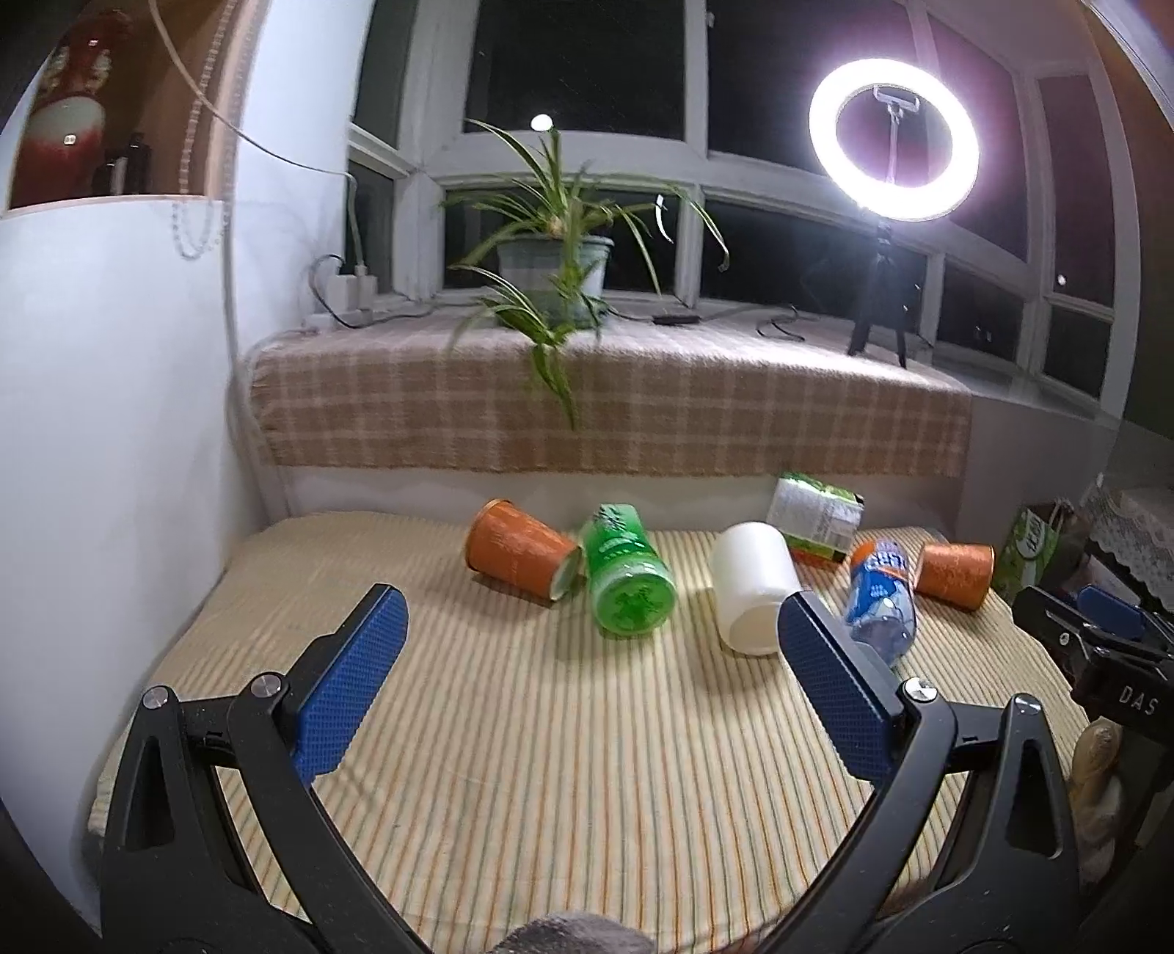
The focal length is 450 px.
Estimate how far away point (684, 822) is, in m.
0.198
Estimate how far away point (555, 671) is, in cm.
30.8
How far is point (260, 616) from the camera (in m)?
0.311
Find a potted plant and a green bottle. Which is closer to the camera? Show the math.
Potted plant: at (548, 227), depth ≈ 45.0 cm
Green bottle: at (633, 591), depth ≈ 32.7 cm
Depths: 32.7 < 45.0
Closer: green bottle
